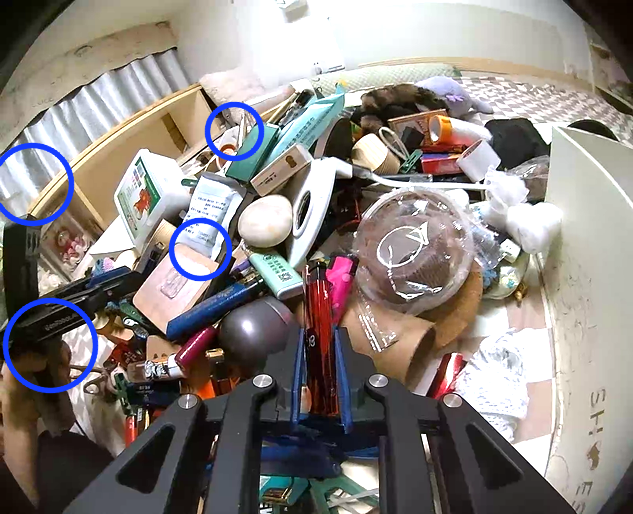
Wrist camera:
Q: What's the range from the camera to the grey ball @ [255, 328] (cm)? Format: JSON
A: {"answer_cm": 13.7}
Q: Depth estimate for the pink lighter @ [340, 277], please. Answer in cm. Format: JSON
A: {"answer_cm": 13.9}
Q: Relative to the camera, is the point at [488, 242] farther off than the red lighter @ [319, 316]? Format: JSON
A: {"answer": true}
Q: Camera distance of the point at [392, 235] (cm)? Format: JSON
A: {"answer_cm": 13.9}
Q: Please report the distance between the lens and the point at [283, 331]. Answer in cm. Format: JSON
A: {"answer_cm": 13.9}
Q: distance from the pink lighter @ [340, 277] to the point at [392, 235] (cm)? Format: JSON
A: {"answer_cm": 4.0}
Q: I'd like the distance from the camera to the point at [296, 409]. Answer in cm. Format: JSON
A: {"answer_cm": 6.9}
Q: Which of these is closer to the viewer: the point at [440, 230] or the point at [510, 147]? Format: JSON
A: {"answer": "point at [440, 230]"}
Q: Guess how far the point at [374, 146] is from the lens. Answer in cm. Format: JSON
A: {"answer_cm": 24.9}
